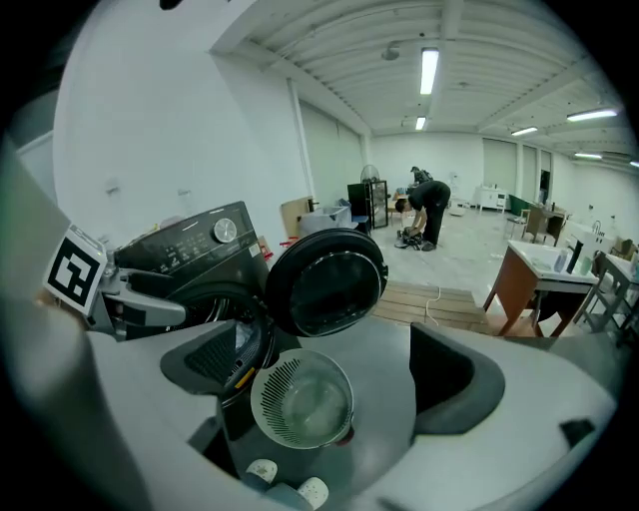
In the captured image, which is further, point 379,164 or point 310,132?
point 379,164

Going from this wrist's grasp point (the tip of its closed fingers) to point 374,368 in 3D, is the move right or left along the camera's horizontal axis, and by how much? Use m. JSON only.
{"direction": "right", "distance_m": 0.282}

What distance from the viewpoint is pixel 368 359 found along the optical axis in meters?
0.660

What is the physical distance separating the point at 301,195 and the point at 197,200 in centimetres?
124.4

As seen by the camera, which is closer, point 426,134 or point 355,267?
point 355,267

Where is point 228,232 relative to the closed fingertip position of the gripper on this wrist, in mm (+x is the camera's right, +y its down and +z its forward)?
(-230, -107, 247)

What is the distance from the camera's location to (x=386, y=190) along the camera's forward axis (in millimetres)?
2997

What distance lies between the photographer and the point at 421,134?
11.665ft

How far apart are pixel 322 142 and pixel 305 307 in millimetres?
2999

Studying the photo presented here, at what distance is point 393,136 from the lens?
4.006 m

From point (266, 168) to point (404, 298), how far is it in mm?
1774

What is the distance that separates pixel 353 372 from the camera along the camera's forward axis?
613 mm

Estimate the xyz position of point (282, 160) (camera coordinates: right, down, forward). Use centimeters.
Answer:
(-42.2, -105.2, 152.0)

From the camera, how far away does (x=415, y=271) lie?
1.651 meters

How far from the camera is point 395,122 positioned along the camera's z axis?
10.949 feet

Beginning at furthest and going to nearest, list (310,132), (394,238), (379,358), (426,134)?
(426,134), (394,238), (310,132), (379,358)

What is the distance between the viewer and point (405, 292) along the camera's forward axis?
1.179 m

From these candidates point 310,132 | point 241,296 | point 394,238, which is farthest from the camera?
point 394,238

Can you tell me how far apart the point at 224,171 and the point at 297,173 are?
3.171 ft

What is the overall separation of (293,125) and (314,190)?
0.925 metres

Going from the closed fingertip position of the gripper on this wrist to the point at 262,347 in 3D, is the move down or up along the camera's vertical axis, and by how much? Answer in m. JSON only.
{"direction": "down", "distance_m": 0.319}

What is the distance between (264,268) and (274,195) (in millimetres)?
1237

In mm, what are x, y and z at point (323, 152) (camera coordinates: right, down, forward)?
(87, -1884, 2499)

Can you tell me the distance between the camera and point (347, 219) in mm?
1849

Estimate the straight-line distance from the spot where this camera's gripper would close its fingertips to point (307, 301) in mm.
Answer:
376

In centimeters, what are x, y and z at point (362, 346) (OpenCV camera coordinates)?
(24.2, 52.2, 73.7)

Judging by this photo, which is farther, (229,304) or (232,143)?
(232,143)
